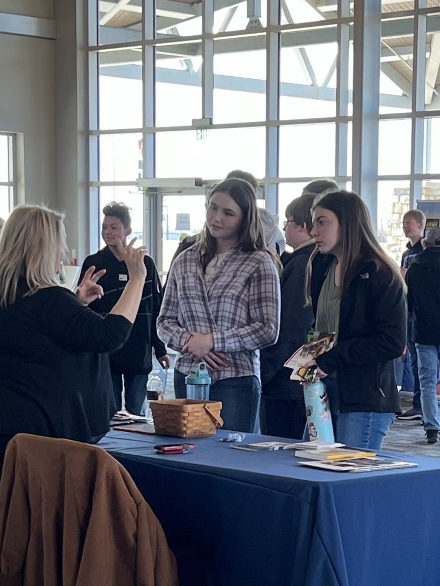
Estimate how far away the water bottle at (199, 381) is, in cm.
434.4
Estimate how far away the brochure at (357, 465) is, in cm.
334.4
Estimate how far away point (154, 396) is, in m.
7.21
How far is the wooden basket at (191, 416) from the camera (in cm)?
394.9
